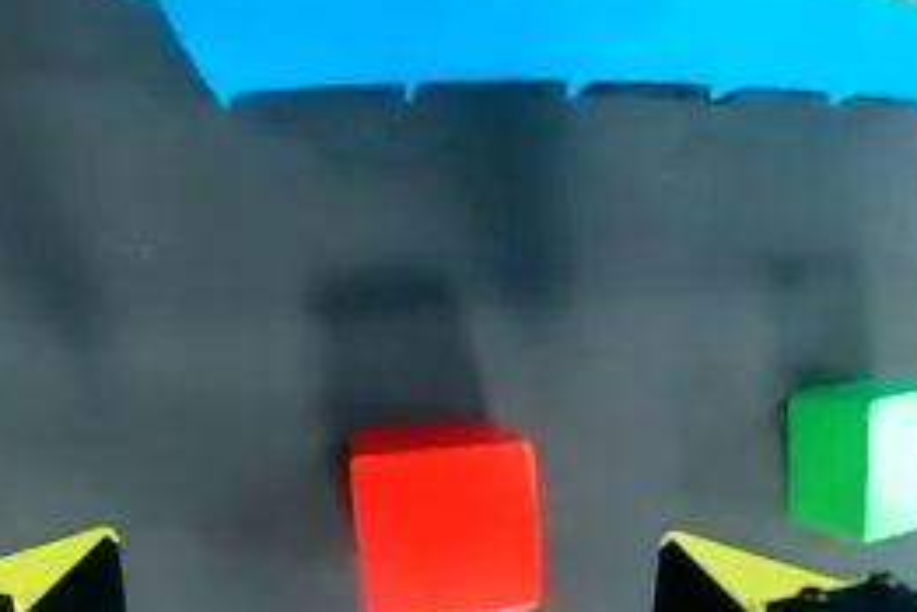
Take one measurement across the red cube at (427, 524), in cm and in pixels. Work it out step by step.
Actual size: about 2.9 cm
Edge pixels: (356, 530), (537, 516)
Size in the image = sqrt((537 - 356)^2 + (530 - 516)^2) = 182 px
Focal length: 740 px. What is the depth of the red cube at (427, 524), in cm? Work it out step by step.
Distance from the camera = focal length * actual size / size in the image = 740 * 2.9 / 182 = 11.8 cm
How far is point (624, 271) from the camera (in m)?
0.146
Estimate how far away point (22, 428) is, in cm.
13.8
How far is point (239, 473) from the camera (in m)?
0.140
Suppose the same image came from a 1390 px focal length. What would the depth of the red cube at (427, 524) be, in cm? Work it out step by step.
Distance from the camera = focal length * actual size / size in the image = 1390 * 2.9 / 182 = 22.1 cm
